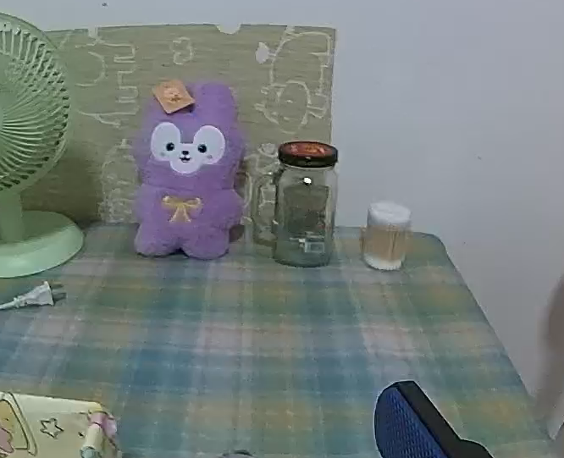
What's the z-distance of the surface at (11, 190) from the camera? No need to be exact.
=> 54 cm
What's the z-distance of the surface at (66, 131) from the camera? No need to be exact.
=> 54 cm
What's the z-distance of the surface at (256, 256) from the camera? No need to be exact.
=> 66 cm
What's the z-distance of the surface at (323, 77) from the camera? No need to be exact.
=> 68 cm
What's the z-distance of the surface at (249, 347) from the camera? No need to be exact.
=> 49 cm
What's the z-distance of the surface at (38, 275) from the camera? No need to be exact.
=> 59 cm
